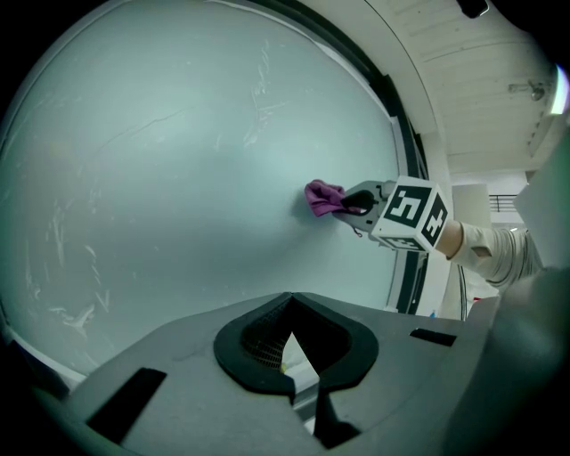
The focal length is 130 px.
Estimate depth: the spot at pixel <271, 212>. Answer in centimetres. Depth: 22.8 cm.
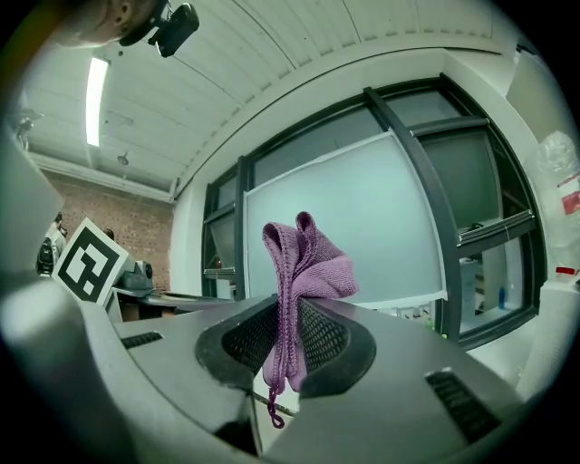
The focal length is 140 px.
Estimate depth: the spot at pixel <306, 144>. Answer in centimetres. Depth: 135.1 cm.
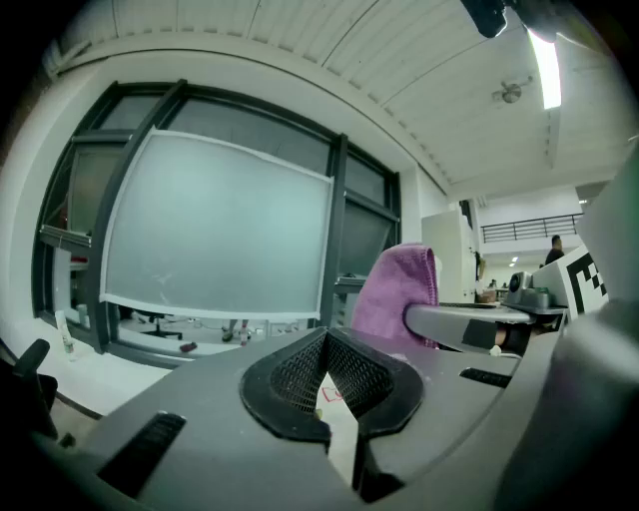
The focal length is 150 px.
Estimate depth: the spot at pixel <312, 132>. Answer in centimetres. Depth: 130.3 cm.
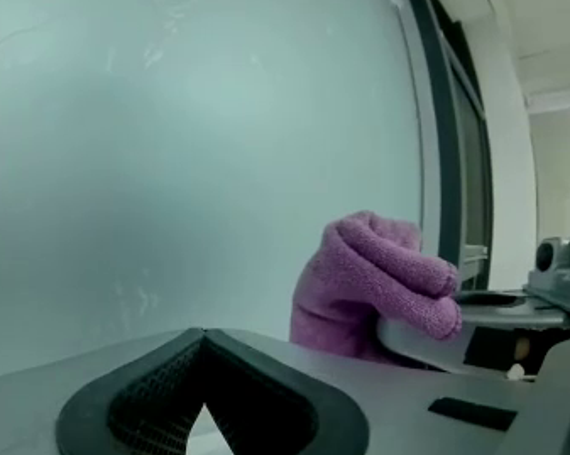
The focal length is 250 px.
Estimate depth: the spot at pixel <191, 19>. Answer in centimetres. Depth: 26.6 cm.
